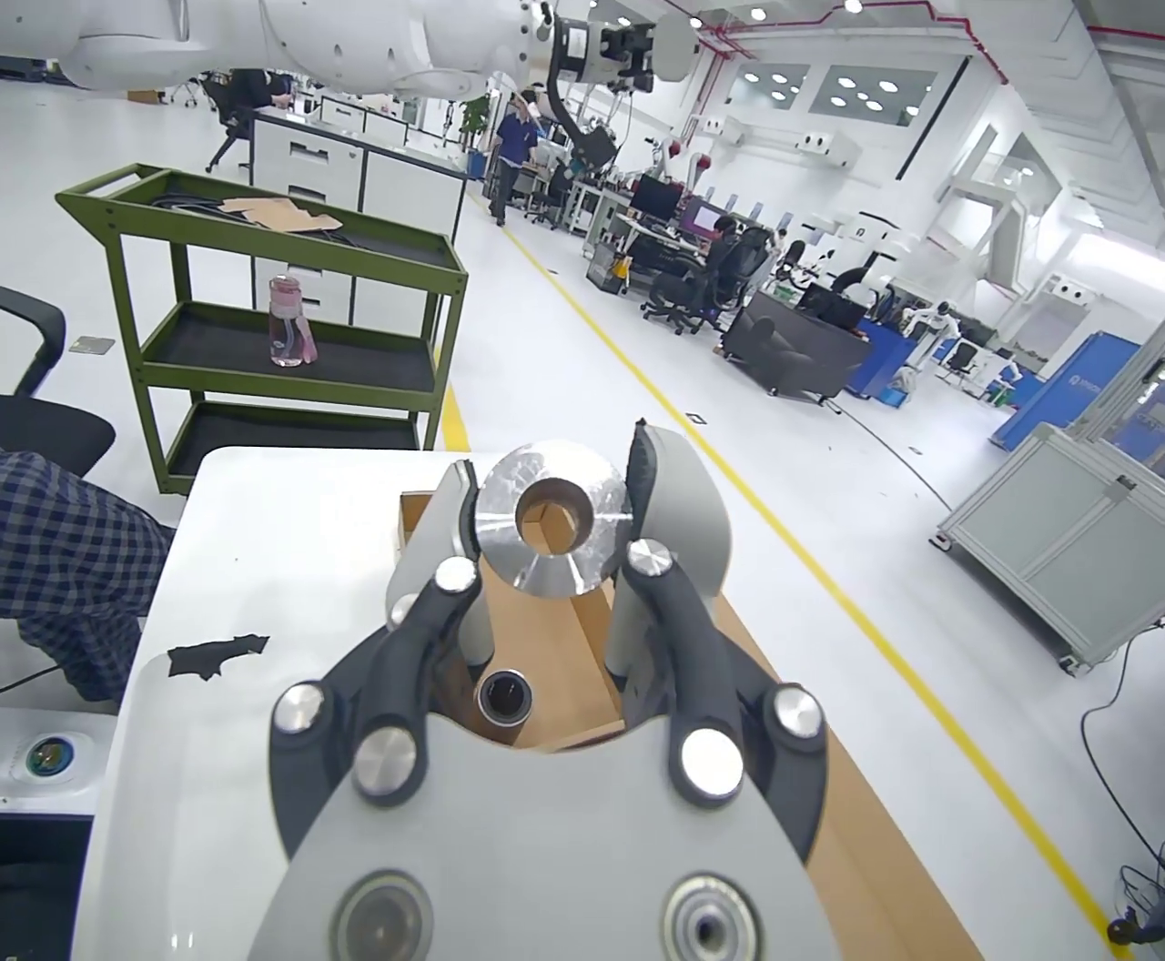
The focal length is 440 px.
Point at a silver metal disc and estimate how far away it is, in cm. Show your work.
Location: (564, 475)
Edges: (553, 440), (553, 596)
Size in pixels = 596 - 440 = 156 px
Physical size ≈ 4.1 cm
Depth = focal length · physical size / size in pixels = 440 · 4.1 / 156 = 11.6 cm
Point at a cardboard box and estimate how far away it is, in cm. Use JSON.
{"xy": [884, 905], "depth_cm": 38.0}
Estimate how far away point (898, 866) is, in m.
0.40
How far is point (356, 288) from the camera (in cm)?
176.9
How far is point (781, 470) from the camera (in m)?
2.31
